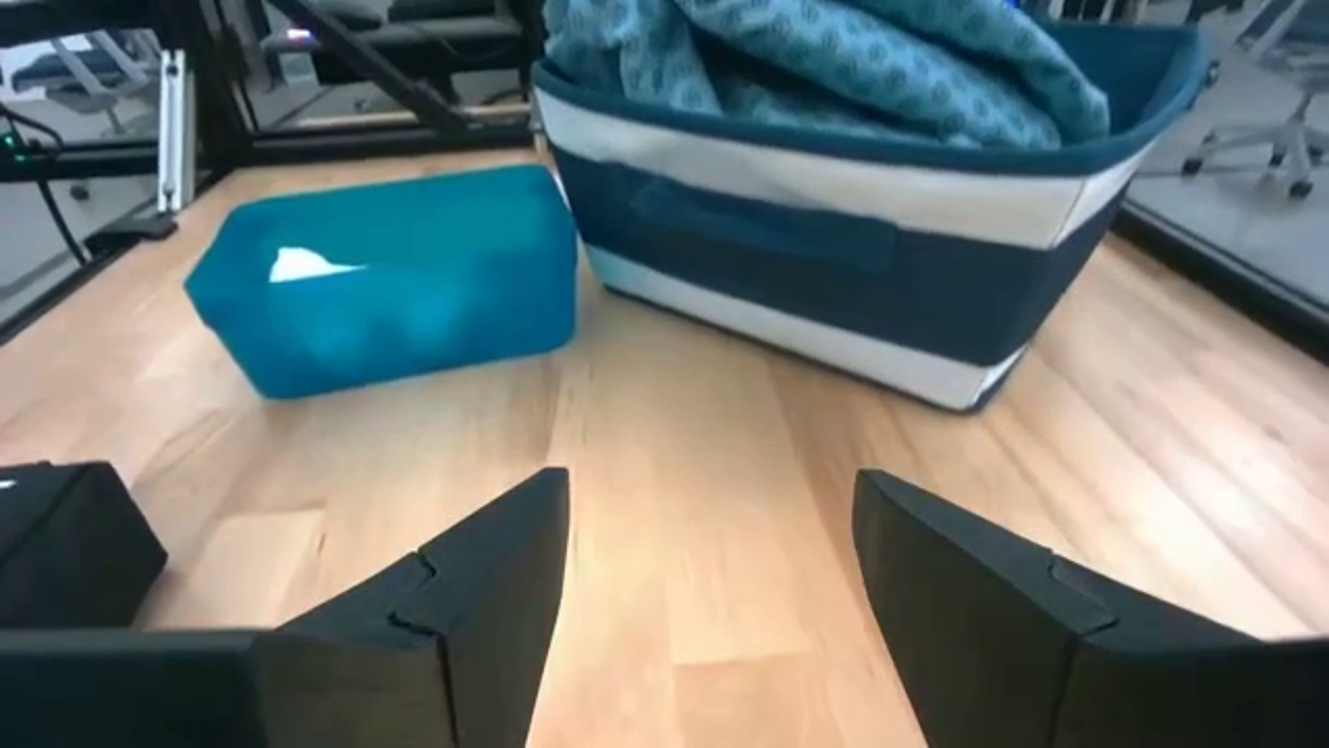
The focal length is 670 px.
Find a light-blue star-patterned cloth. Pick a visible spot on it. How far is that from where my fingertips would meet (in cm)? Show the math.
Where the fingertips would meet: at (724, 490), depth ≈ 10.9 cm
Light-blue star-patterned cloth: at (935, 71), depth ≈ 29.7 cm
Ahead = object depth − fingertip depth = 29.7 − 10.9 = 18.8 cm
Right of the fingertips ≈ 11.3 cm
Down from the fingertips ≈ -15.5 cm
Distance = √(ahead² + right² + down²) = √(18.8² + 11.3² + (-15.5)²) = 26.9 cm
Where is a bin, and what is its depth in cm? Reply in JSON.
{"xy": [879, 252], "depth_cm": 27.2}
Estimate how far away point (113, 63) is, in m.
3.08
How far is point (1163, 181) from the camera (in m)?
2.85
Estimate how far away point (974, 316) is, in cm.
27.2
